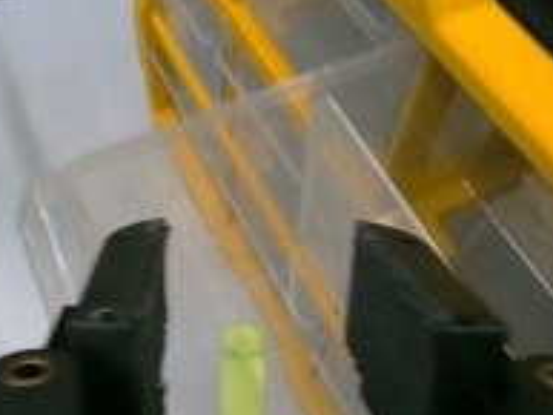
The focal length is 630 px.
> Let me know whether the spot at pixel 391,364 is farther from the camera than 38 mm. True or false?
True
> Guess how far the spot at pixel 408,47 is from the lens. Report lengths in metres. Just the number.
0.163
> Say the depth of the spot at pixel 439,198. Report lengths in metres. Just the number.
0.231
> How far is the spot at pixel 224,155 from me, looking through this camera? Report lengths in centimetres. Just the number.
15.7
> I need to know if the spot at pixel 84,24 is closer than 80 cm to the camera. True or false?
True
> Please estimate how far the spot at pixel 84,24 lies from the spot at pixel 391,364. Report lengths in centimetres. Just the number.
57.3
